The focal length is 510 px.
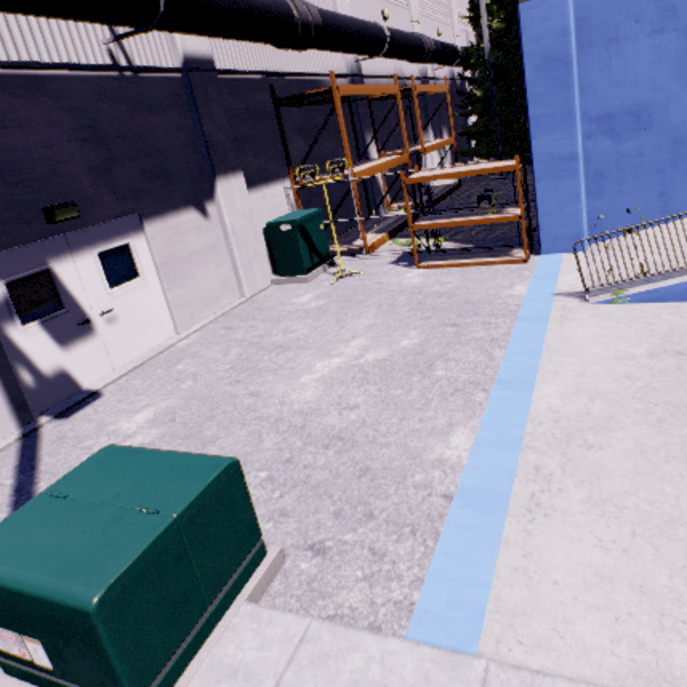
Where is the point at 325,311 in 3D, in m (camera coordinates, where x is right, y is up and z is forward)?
(-0.30, 0.70, 10.37)

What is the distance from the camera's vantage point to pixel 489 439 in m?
5.42

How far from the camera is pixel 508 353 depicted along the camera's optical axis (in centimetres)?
701

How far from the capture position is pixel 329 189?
1574cm

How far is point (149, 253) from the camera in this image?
10106 millimetres

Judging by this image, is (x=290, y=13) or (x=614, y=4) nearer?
(x=614, y=4)

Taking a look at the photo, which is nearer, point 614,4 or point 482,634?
point 482,634

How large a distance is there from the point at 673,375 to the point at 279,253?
30.2 ft

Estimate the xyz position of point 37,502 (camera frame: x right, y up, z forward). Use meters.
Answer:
(-2.22, -1.12, 4.24)

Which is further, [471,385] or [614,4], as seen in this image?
[614,4]

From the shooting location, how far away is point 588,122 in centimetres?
955

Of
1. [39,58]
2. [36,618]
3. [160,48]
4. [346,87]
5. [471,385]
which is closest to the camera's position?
[36,618]

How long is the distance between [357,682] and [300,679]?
1.25 feet

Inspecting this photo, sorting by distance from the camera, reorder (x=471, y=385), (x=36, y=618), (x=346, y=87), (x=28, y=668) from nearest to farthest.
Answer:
1. (x=36, y=618)
2. (x=28, y=668)
3. (x=471, y=385)
4. (x=346, y=87)

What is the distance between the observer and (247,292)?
12200mm

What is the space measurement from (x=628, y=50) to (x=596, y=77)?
710mm

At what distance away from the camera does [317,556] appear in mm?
4657

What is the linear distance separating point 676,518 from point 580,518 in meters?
0.72

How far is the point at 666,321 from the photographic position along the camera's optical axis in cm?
681

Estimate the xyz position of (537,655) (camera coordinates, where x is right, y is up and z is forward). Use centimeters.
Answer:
(124, -194, 339)

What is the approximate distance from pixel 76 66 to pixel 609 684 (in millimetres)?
10092

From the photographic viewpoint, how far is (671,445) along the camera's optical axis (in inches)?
184

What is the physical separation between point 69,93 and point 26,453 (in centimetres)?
560
